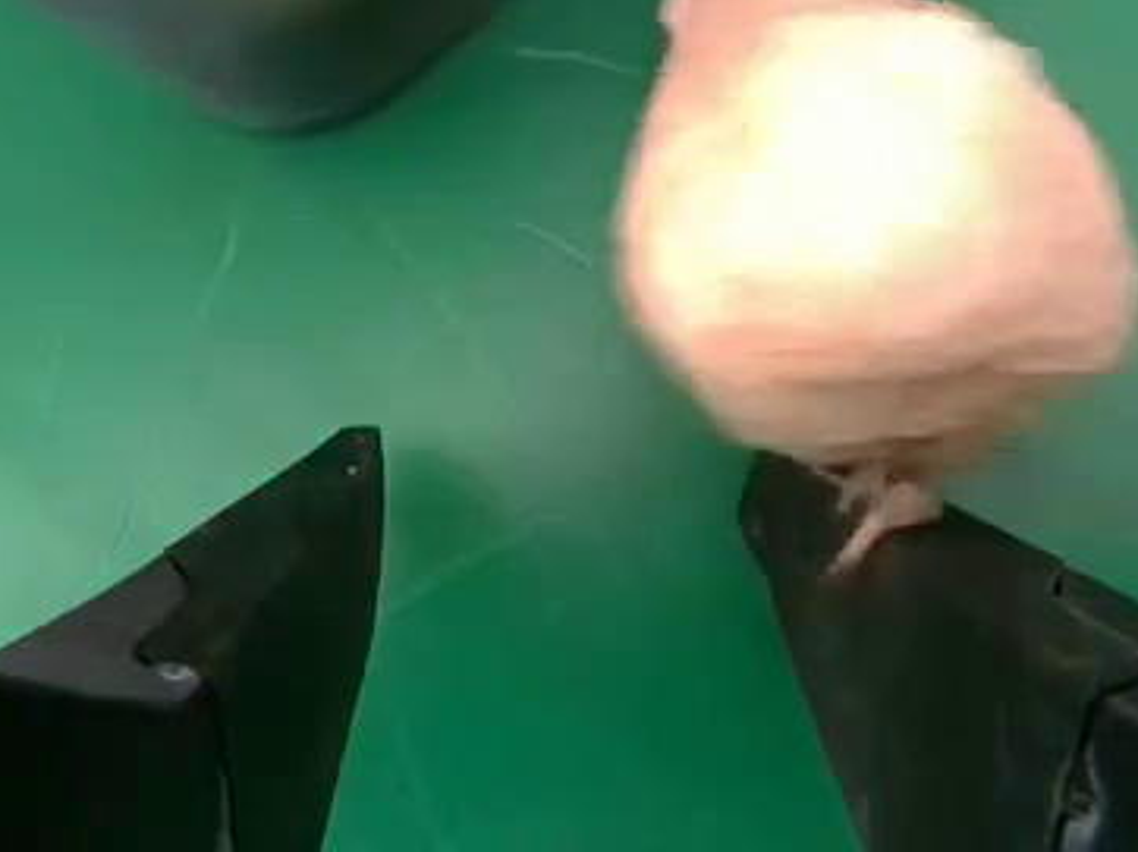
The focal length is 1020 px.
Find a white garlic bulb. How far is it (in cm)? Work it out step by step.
Location: (878, 271)
Edges: (648, 345), (1004, 41)
Size in pixels = sqrt((1004 - 648)**2 + (345 - 41)**2) = 468 px
Real size ~ 3.8 cm
Depth = focal length * real size / size in pixels = 1020 * 3.8 / 468 = 8.3 cm
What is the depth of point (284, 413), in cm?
12.3
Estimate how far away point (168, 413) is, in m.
0.13
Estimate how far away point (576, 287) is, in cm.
11.9
